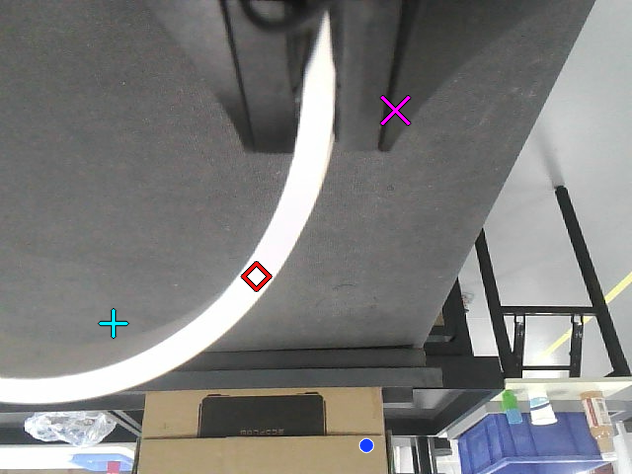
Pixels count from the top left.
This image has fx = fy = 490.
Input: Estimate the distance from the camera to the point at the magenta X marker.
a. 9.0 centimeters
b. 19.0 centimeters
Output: a
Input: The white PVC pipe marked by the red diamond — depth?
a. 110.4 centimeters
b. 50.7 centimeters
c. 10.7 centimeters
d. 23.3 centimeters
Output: c
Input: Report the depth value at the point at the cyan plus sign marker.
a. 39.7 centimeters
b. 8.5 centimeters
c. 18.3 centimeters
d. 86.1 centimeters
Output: d
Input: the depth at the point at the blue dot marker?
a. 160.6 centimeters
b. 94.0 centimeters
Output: b
